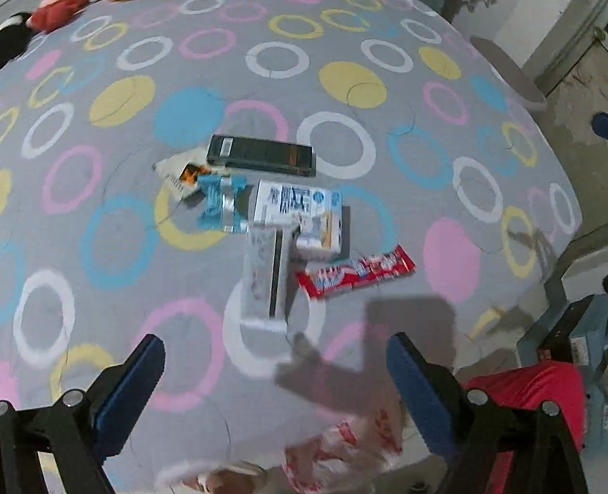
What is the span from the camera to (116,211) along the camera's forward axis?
0.929 feet

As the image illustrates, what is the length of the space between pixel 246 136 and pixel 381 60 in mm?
316

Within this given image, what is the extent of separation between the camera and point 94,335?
235 mm

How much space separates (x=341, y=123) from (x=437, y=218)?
0.586 feet

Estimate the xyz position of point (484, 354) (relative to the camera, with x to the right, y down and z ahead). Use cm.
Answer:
(23.4, 13.3, 30.8)

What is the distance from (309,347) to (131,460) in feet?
0.73

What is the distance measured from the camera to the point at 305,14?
47.6 centimetres

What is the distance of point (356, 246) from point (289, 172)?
113 mm

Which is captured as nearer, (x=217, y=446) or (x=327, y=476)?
(x=217, y=446)

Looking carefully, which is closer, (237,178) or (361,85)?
(237,178)

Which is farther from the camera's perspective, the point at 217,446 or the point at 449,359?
the point at 449,359

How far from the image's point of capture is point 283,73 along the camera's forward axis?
395mm

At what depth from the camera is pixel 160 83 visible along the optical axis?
1.166 feet

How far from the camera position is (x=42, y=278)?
239 millimetres

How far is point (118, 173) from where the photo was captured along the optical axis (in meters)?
0.30

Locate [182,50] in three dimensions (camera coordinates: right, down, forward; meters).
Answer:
(-0.195, -0.335, 0.388)

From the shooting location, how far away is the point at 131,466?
19.9cm
